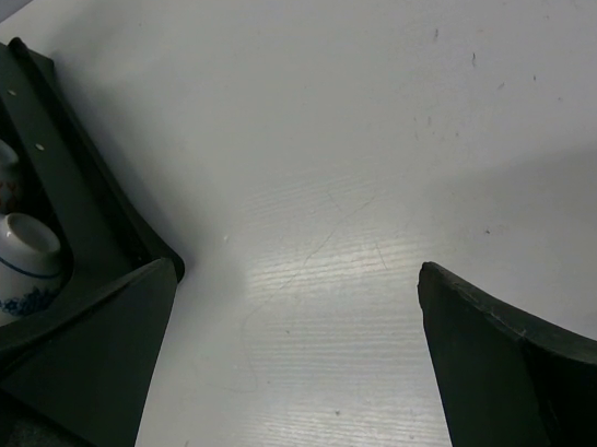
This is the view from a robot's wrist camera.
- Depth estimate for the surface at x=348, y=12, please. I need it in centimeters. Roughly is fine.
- 35 centimeters.
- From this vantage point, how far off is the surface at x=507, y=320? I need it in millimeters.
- 90 millimeters.
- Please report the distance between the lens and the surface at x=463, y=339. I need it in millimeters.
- 104 millimeters.
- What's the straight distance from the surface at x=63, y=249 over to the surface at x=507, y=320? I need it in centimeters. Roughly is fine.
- 39 centimeters.
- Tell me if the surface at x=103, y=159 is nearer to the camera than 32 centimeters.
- No.
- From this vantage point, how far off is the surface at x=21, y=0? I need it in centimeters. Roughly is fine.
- 63 centimeters.
